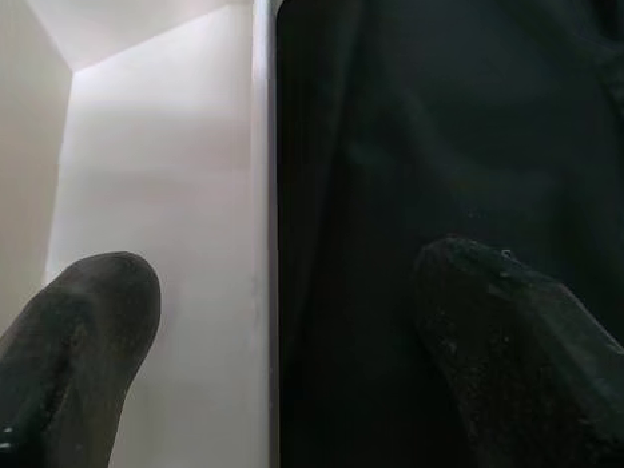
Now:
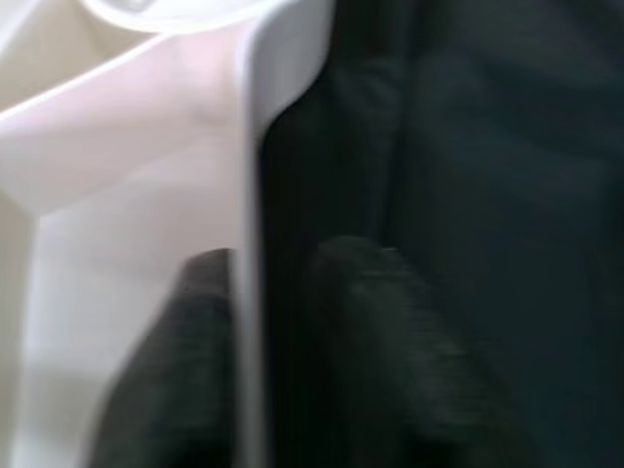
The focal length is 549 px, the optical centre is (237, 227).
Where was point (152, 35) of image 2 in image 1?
out of view
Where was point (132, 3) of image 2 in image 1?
out of view
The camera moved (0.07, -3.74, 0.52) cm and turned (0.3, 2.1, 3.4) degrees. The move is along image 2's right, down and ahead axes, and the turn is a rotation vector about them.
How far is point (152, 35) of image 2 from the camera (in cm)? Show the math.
In image 1: out of view, so can't triangulate
Depth ≈ 10.8 cm
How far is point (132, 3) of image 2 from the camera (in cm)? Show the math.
In image 1: out of view, so can't triangulate
Depth ≈ 14.4 cm
